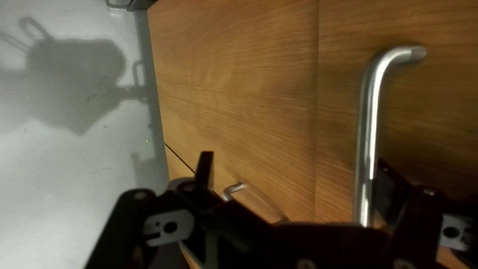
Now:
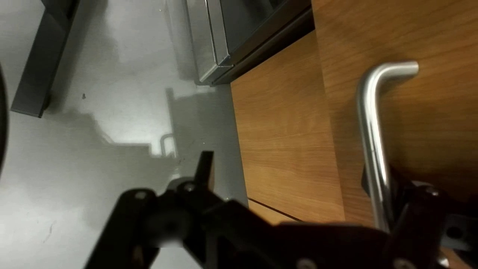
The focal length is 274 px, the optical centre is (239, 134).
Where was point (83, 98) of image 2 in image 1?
out of view
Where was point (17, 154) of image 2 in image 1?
out of view
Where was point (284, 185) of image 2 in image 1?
[189, 141]
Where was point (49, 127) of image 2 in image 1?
out of view
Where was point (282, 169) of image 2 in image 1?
[187, 126]
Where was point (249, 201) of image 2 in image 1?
[166, 148]
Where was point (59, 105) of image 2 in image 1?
out of view
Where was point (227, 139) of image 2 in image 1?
[147, 76]
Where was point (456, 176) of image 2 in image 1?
moved
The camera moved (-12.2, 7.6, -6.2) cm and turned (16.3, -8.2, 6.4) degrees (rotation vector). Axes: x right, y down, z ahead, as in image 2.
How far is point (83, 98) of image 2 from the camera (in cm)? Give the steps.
In image 1: out of view, so can't triangulate
Depth ≈ 80.3 cm
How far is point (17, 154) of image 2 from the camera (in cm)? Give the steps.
In image 1: out of view, so can't triangulate
Depth ≈ 74.9 cm
